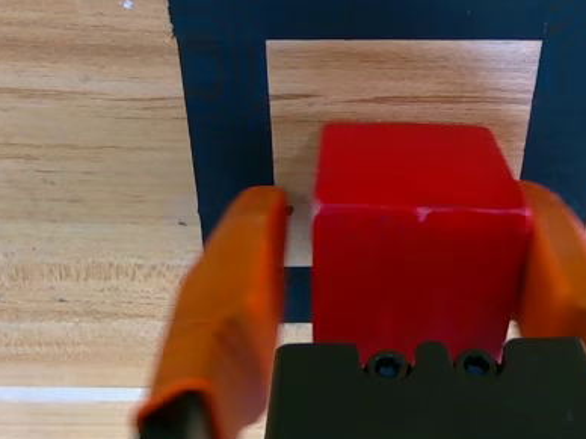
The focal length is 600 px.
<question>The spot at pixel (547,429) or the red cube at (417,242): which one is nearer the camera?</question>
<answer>The spot at pixel (547,429), it seems.</answer>
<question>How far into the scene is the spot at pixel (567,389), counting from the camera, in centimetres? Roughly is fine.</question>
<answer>About 7 centimetres.</answer>
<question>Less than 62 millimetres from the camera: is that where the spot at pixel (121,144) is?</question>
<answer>no</answer>
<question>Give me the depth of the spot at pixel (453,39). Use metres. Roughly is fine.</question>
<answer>It's 0.13 metres away.</answer>
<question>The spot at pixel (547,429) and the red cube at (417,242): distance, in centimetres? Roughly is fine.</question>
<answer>The distance is about 5 centimetres.</answer>
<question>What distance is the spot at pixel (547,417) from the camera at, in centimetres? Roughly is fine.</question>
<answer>Its depth is about 6 centimetres.</answer>
